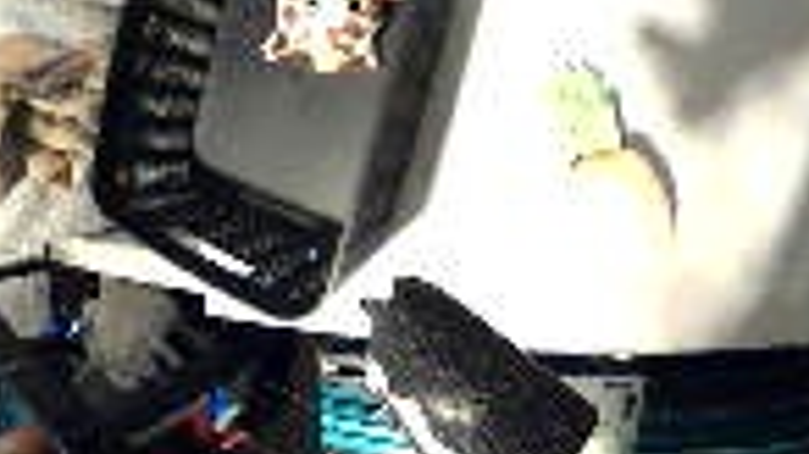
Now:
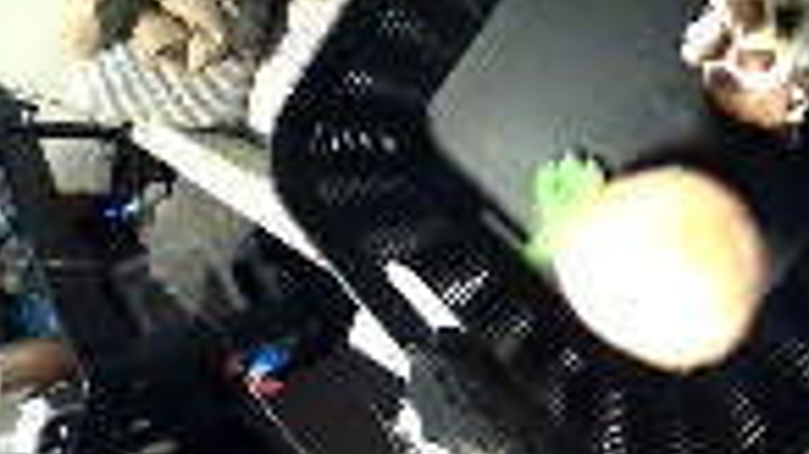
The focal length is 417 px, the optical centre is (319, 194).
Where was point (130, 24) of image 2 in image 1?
[21, 165]
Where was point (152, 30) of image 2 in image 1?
[39, 165]
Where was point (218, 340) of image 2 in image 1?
[171, 394]
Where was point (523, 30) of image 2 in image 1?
[226, 81]
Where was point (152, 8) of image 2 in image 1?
[34, 147]
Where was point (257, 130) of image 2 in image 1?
hidden
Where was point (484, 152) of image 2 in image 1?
[229, 158]
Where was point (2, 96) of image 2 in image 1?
out of view
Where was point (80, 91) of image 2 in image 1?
out of view
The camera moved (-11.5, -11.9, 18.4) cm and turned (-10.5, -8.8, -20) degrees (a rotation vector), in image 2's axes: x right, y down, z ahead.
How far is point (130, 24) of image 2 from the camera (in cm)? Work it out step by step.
Same point in image 1: (21, 165)
Lens distortion: too large to triangulate
Estimated depth ≈ 69.4 cm
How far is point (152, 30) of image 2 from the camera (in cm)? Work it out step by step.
Same point in image 1: (39, 165)
Lens distortion: too large to triangulate
Estimated depth ≈ 70.0 cm
